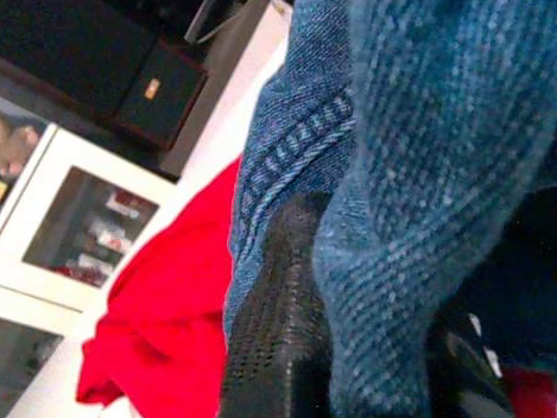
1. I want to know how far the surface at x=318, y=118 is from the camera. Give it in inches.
4.2 inches
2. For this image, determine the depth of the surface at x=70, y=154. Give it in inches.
43.1 inches
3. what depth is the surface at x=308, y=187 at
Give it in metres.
0.110 metres
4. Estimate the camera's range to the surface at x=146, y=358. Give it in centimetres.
44.6 centimetres
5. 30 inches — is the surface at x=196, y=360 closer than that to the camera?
yep
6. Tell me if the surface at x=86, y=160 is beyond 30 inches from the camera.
yep
